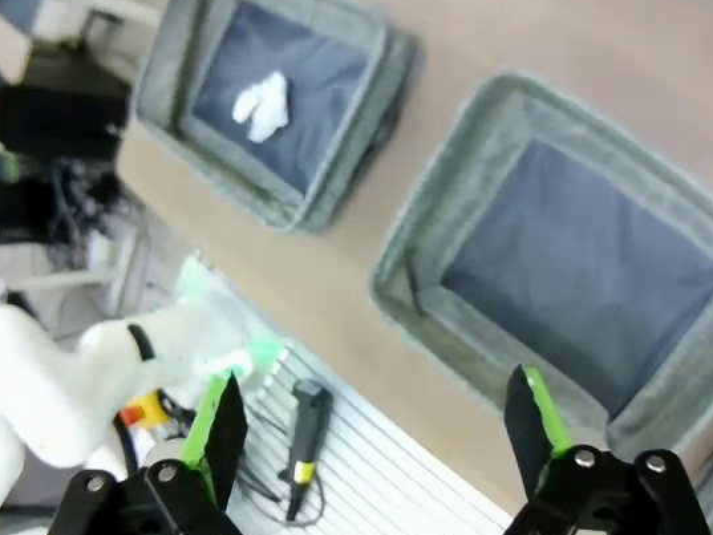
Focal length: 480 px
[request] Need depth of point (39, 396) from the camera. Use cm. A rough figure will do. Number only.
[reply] 43
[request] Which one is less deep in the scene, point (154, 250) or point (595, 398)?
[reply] point (595, 398)
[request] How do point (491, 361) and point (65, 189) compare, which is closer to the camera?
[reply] point (491, 361)
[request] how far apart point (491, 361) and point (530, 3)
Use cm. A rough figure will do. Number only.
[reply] 32
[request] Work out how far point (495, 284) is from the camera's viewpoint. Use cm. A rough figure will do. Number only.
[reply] 42
